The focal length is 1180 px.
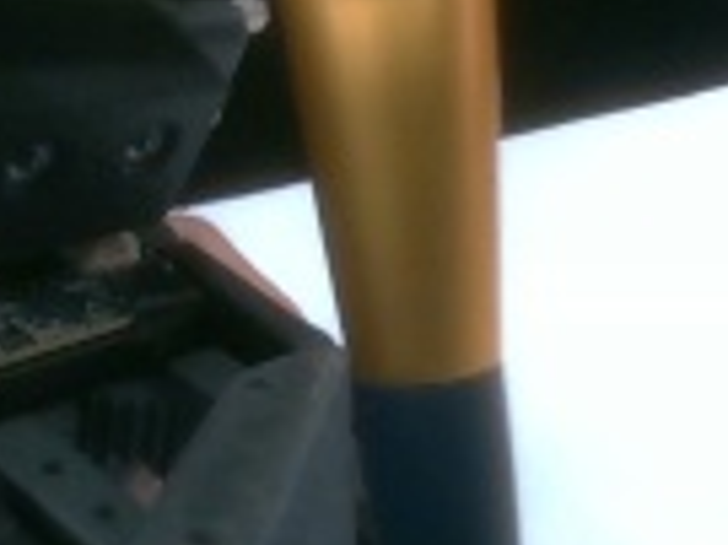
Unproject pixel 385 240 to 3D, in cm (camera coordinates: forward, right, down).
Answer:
(12.3, 0.3, -0.3)

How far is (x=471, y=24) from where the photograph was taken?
0.389 feet

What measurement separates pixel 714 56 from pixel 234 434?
109.7cm

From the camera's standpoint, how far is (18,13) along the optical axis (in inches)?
6.29

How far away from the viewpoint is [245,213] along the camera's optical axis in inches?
20.29

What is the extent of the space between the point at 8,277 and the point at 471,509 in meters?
0.083

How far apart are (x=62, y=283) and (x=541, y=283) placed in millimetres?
281

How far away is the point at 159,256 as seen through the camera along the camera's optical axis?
196 mm

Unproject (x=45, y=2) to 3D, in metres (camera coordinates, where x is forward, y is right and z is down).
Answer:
(0.164, -0.041, -0.035)

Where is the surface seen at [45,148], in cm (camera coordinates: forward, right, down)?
(16.7, -4.2, -1.7)

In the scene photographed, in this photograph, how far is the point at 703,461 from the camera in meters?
0.344

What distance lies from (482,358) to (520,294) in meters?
0.310

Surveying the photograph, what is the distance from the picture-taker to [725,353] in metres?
0.388

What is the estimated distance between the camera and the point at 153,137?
183 millimetres

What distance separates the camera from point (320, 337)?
0.619 ft

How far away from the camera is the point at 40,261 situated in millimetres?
183
